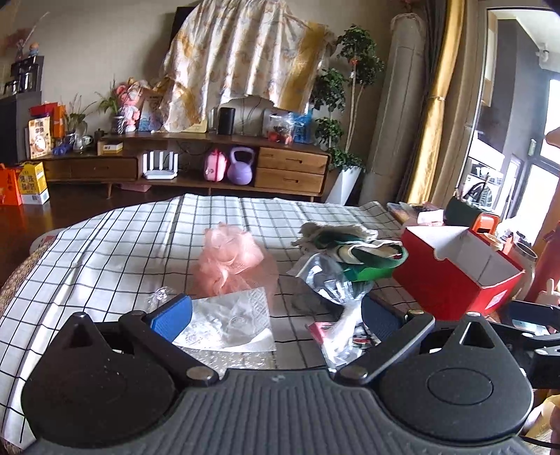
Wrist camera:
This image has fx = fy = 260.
Am I right that point x=251, y=51 is closer to the camera than point x=264, y=128, or not? Yes or no?
Answer:
Yes
So how far away from us is point x=261, y=399 in this picture? [m]
Answer:
Approx. 0.05m
How far away from the viewer does point x=115, y=48 sit? [m]
Answer:
Approx. 1.32m
Which is nearer to the camera, would you say: point x=281, y=40 or point x=117, y=419?
Answer:
Point x=117, y=419
